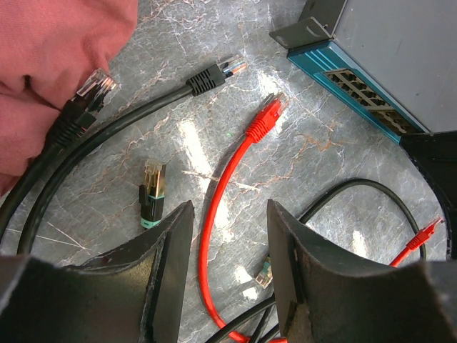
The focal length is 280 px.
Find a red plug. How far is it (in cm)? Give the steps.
Location: (265, 119)
Opposite edges: (260, 112), (276, 122)
Apparent span = √((276 - 260)² + (122 - 112)²) = 19 px
Physical span ≈ 1.4 cm
Distance from the camera = focal length × physical span / apparent span = 280 × 1.4 / 19 = 20.6 cm
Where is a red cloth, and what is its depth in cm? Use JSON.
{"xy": [56, 41], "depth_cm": 11.4}
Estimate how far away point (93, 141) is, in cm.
15.3
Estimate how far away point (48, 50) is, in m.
0.112
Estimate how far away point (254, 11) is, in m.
0.194
